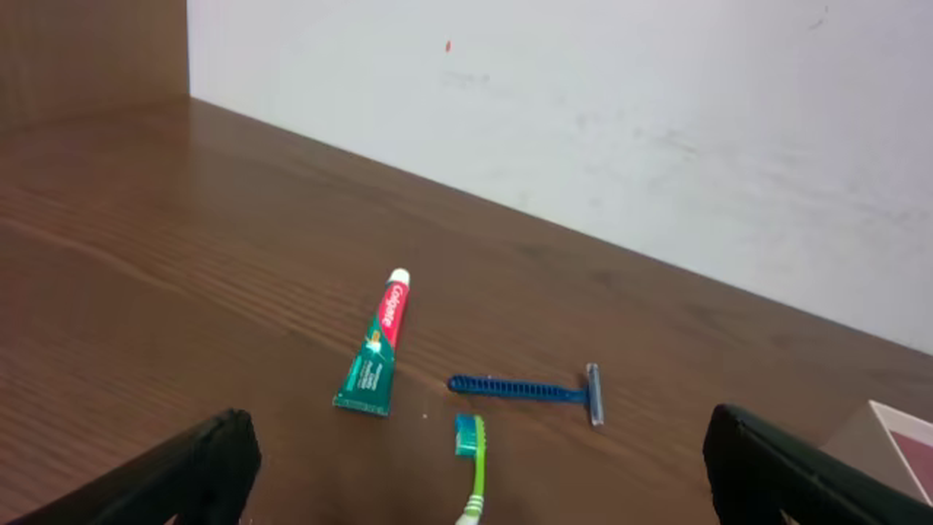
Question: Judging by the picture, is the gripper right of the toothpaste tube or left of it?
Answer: right

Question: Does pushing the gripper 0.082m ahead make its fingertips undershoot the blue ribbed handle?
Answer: yes

